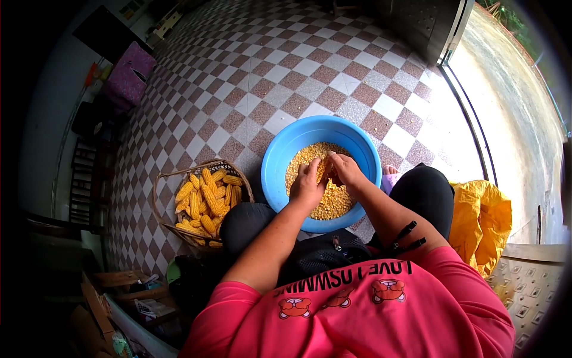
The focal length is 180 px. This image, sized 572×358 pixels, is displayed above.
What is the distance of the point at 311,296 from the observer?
20.7 centimetres

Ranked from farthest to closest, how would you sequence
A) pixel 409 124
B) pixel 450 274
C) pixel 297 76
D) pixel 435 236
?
pixel 297 76 > pixel 409 124 > pixel 435 236 > pixel 450 274

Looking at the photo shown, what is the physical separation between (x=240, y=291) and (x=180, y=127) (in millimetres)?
1313

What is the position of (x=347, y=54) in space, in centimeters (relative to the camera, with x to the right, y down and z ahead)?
(32.3, -81.9, 91.2)

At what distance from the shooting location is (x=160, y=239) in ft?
3.138

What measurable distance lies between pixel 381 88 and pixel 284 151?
650mm

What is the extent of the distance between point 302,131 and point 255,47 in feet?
3.299

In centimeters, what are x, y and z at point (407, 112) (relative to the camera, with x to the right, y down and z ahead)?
(58.2, -37.2, 77.9)

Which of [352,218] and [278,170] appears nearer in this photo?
[352,218]

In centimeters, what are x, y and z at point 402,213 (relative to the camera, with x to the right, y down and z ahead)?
(20.3, 5.7, 30.6)

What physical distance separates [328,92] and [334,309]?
0.985 m

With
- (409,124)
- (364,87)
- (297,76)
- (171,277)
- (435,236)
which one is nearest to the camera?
(435,236)

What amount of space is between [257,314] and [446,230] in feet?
1.259

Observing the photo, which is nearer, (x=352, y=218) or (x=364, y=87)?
(x=352, y=218)

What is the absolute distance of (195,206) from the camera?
0.815 meters

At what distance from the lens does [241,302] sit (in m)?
0.223

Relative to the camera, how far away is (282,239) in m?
0.359

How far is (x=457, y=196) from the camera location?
448 millimetres

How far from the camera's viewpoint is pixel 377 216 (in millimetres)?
338

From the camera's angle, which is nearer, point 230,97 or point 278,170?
point 278,170

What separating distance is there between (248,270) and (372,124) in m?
0.830

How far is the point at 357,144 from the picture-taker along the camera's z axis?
0.683m

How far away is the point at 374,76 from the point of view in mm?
852
